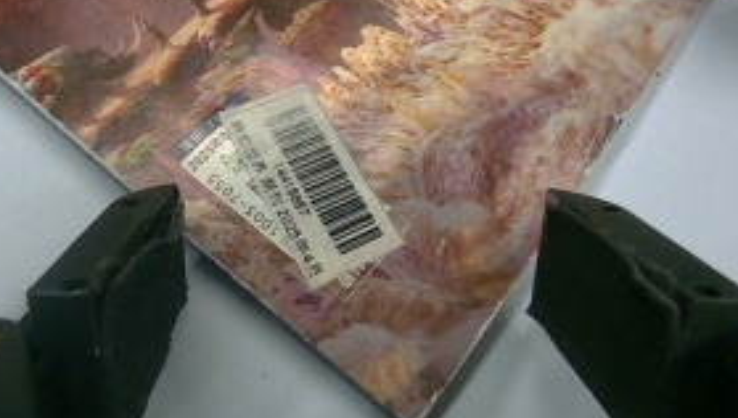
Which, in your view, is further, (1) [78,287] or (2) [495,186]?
(2) [495,186]

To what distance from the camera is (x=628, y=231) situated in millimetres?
81

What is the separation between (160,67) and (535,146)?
0.085 metres

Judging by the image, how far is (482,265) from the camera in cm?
12.0

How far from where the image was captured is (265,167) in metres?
0.116

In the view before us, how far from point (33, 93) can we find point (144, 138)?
0.026m

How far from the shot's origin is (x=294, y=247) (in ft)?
0.367

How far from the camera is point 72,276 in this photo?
64 millimetres

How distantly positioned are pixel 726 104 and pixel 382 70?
0.087m

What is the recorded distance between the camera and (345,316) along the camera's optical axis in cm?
11.0

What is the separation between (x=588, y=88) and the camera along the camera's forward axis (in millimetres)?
143

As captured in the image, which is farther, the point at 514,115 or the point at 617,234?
the point at 514,115

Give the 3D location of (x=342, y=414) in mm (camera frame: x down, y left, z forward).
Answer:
(36, 5, 101)

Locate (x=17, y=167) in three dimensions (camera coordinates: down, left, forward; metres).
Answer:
(-0.008, 0.070, 0.107)

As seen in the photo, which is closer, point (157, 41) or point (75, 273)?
point (75, 273)

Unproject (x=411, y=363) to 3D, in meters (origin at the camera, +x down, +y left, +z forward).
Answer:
(0.029, -0.007, 0.109)

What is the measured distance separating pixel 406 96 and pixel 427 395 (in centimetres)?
6.4

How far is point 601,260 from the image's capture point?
0.080 meters

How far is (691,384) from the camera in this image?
0.067 metres

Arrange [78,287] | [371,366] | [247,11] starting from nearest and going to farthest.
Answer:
[78,287]
[371,366]
[247,11]

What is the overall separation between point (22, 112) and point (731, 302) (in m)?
0.124

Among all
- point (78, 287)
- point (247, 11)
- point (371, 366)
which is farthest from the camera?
point (247, 11)

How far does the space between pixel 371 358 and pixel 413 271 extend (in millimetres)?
19
